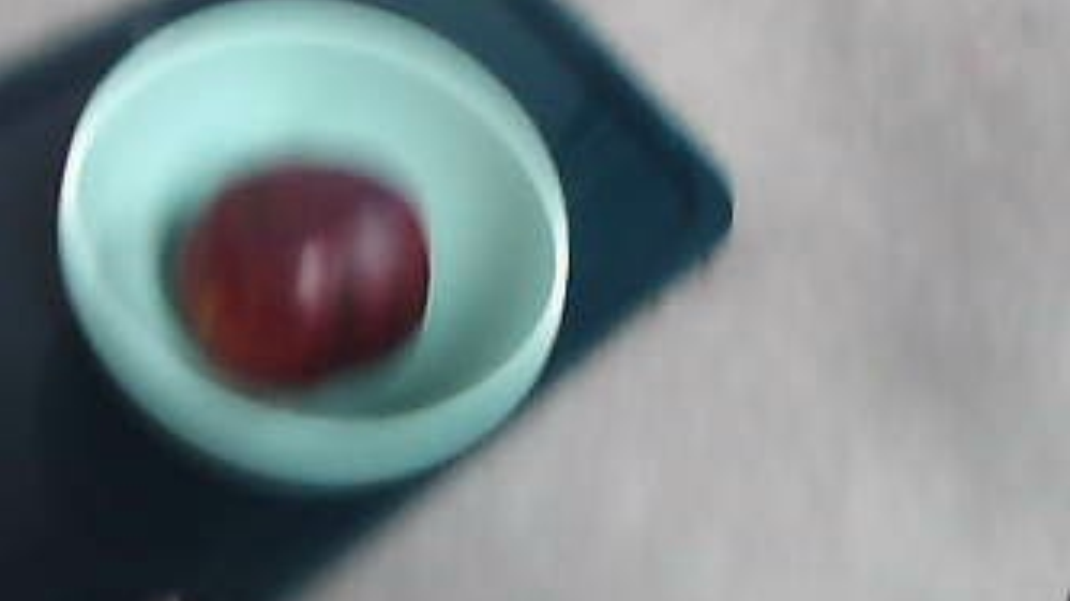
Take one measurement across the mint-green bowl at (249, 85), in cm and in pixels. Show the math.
Real span ≈ 12.5 cm
Edges: (59, 242), (567, 242)
Apparent span = 567 - 59 = 508 px
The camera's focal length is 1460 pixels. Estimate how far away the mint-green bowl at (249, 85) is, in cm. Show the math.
Distance = focal length × real span / apparent span = 1460 × 12.5 / 508 = 35.9 cm
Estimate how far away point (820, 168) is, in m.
0.501
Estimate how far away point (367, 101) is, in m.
0.394
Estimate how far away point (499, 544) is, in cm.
39.5
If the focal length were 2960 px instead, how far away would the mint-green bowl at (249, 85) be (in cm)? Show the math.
Distance = focal length × real span / apparent span = 2960 × 12.5 / 508 = 72.8 cm
